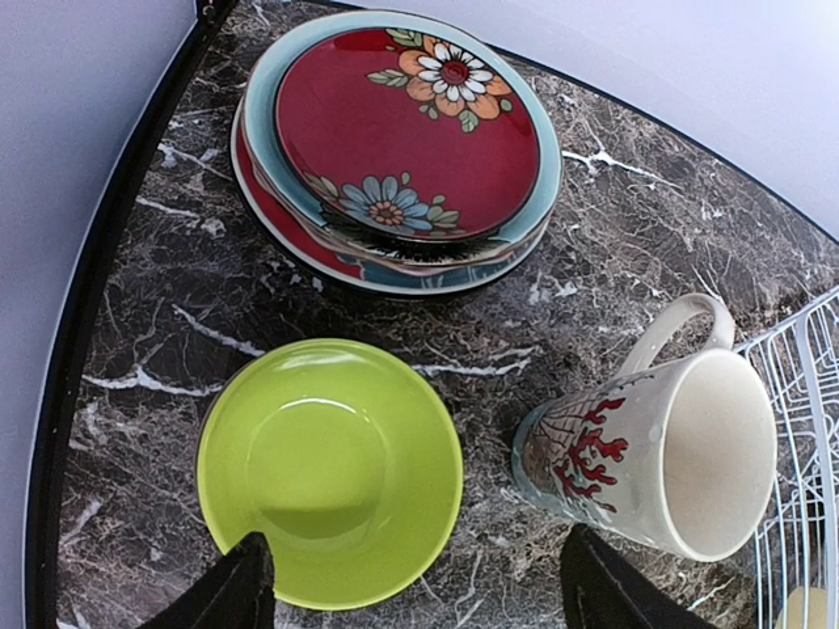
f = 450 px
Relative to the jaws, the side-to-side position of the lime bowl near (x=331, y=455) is four centimetres to the left.
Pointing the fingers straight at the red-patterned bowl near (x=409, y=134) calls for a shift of zero centimetres to the left and eight centimetres up.
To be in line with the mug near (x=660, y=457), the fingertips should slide nine centimetres to the right.
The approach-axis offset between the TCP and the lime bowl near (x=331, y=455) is ten centimetres.
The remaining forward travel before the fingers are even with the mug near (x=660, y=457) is five centimetres.
